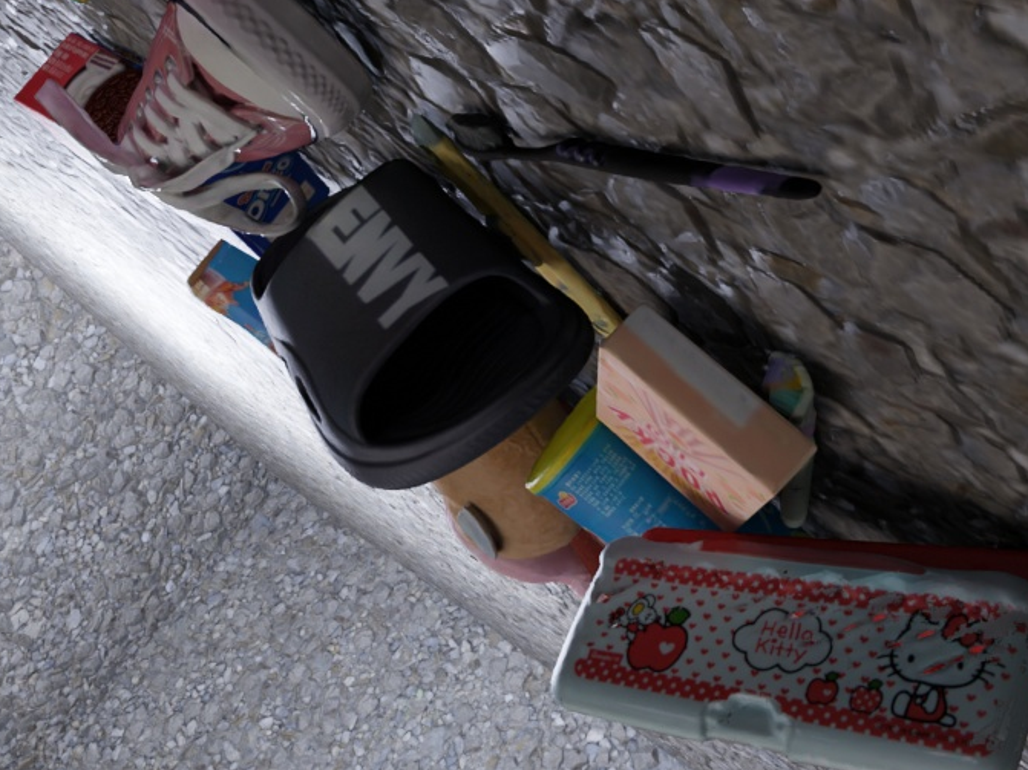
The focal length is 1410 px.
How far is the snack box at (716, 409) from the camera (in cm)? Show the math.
Edges: (604, 340), (778, 495)
Physical span across the line of sight ≈ 9.6 cm
Span in pixels = √((778 − 604)² + (495 − 340)²) = 233 px
Distance = focal length × physical span / span in pixels = 1410 × 9.6 / 233 = 58.1 cm
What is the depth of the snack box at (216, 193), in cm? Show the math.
Edges: (41, 66), (303, 217)
Physical span across the line of sight ≈ 16.9 cm
Span in pixels = √((303 − 41)² + (217 − 66)²) = 302 px
Distance = focal length × physical span / span in pixels = 1410 × 16.9 / 302 = 78.9 cm
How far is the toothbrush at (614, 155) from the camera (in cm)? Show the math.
Edges: (457, 132), (818, 181)
Physical span across the line of sight ≈ 12.0 cm
Span in pixels = √((818 − 457)² + (181 − 132)²) = 364 px
Distance = focal length × physical span / span in pixels = 1410 × 12.0 / 364 = 46.5 cm
